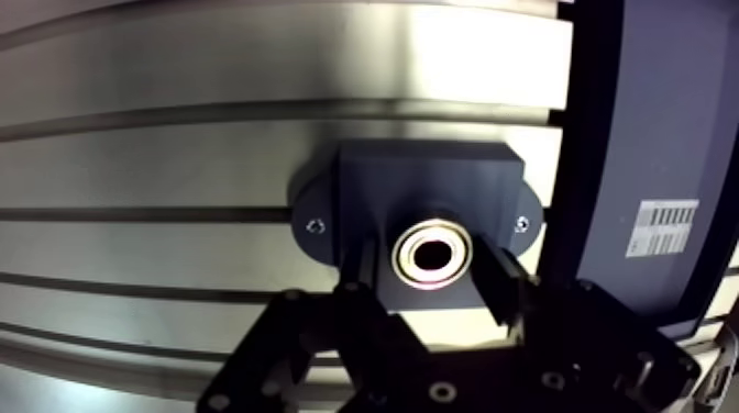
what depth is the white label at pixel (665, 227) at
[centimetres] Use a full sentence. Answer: The depth of the white label at pixel (665, 227) is 19 centimetres.
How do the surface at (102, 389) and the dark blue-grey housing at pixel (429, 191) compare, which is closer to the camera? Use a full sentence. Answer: Between the surface at (102, 389) and the dark blue-grey housing at pixel (429, 191), the one closer to the camera is the dark blue-grey housing at pixel (429, 191).
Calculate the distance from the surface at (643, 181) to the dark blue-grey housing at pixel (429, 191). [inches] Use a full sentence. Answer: In the real scene, the surface at (643, 181) and the dark blue-grey housing at pixel (429, 191) are separated by 5 inches, point to point.
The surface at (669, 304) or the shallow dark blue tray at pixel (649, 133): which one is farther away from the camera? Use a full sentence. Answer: Given the surface at (669, 304) and the shallow dark blue tray at pixel (649, 133), the farther one from the lens is the surface at (669, 304).
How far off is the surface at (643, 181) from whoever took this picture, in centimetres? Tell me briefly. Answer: The surface at (643, 181) is at a depth of 18 centimetres.
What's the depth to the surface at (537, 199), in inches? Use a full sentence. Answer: The estimated depth of the surface at (537, 199) from the camera is 7 inches.
